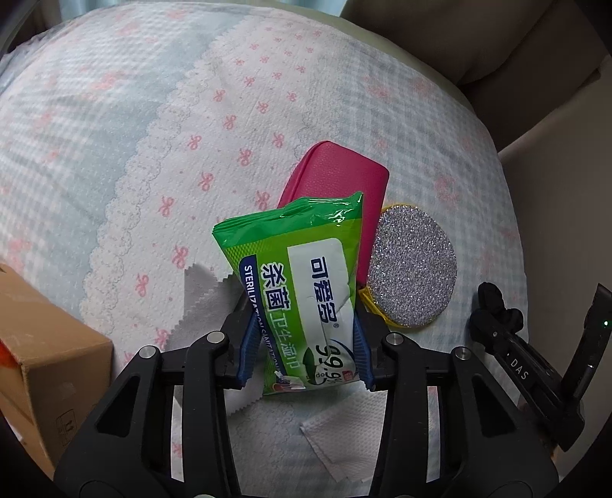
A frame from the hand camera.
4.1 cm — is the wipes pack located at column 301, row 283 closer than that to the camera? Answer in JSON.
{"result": false}
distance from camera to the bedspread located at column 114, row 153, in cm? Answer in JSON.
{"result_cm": 15.1}
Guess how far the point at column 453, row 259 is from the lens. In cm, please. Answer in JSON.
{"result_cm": 19.9}
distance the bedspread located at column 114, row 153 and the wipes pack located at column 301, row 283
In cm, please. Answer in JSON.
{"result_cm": 20.3}
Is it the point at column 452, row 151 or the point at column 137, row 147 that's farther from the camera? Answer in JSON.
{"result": "point at column 452, row 151"}
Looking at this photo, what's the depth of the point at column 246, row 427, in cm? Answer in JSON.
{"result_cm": 12.6}
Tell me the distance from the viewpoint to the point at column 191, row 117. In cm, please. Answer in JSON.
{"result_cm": 18.2}
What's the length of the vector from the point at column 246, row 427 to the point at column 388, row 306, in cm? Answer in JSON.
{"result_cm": 14.3}
